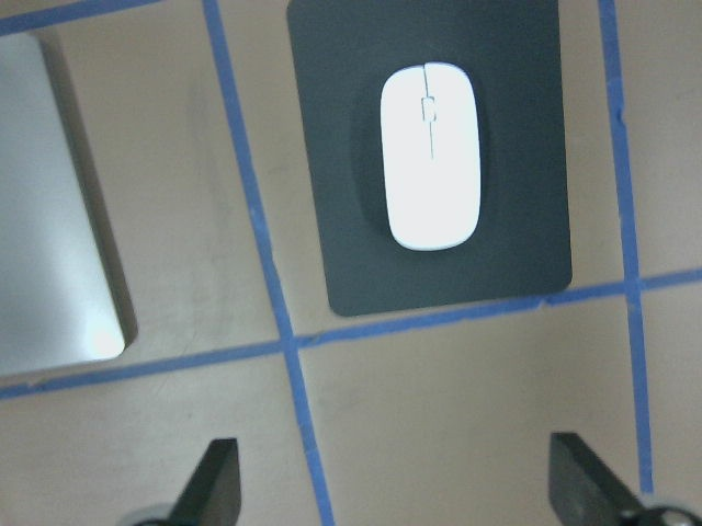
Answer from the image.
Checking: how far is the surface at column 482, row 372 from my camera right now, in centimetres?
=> 35.8
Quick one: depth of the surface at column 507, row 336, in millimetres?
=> 352
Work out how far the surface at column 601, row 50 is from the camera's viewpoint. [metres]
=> 0.315
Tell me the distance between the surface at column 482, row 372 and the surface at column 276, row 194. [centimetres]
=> 18.7
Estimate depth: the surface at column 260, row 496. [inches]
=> 14.9
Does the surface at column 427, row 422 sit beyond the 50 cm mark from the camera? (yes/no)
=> No.
